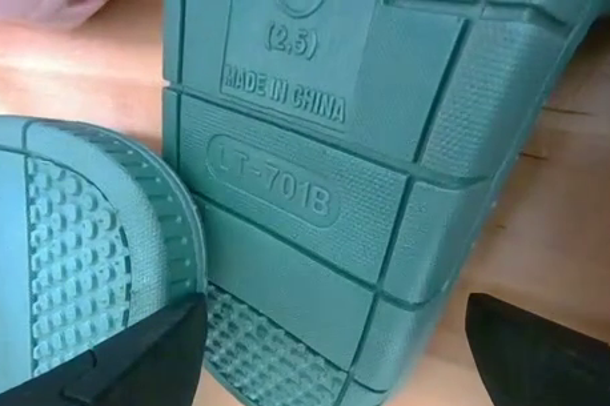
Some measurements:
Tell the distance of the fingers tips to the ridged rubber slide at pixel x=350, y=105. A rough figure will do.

I'd put it at 2 in.

